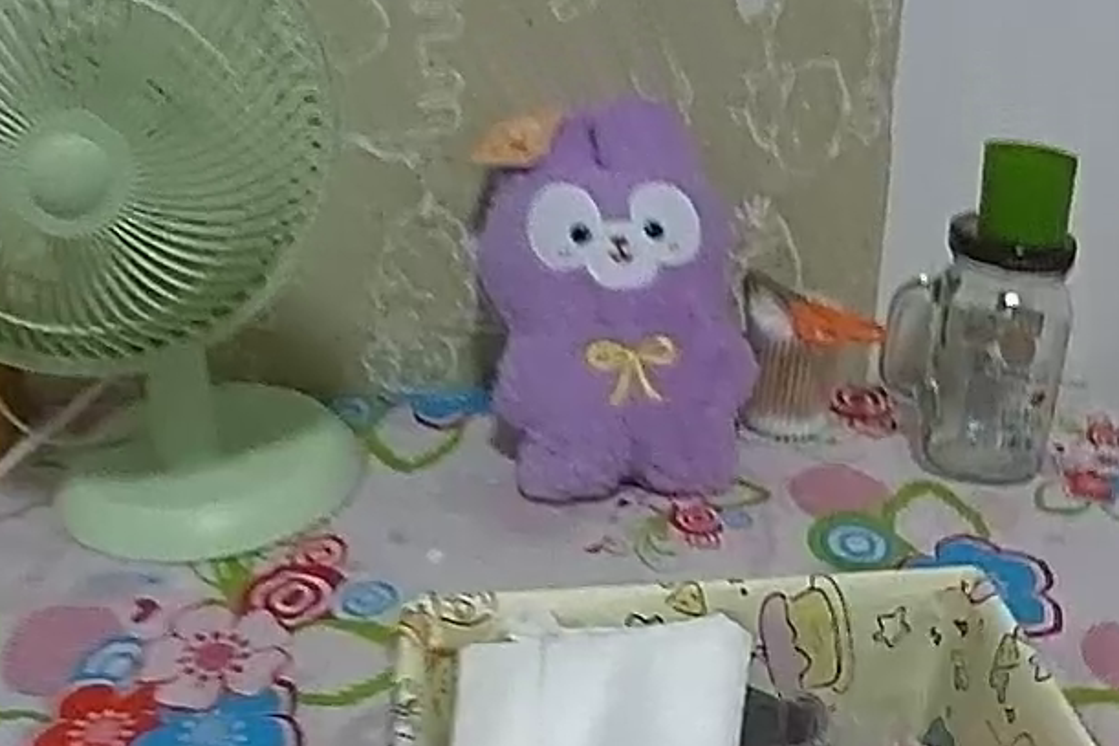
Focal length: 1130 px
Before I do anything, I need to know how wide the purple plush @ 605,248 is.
That'd be about 12.5cm.

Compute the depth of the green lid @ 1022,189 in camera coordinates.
That's 53.5cm.

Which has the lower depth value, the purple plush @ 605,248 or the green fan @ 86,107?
The nearer one is the green fan.

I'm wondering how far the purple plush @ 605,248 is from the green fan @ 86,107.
Somewhere around 28.0cm.

